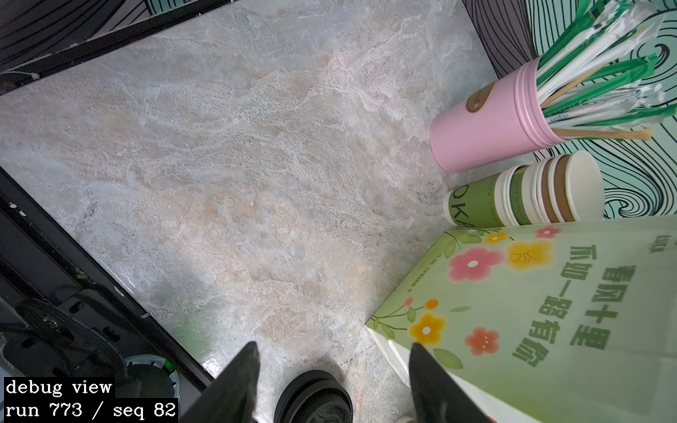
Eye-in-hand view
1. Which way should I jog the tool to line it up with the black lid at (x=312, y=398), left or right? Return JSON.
{"value": "left"}
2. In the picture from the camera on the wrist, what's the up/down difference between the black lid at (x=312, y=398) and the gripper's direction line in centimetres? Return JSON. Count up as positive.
{"up_cm": -20.4}
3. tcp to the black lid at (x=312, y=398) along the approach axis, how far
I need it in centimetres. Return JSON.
{"value_cm": 8.9}
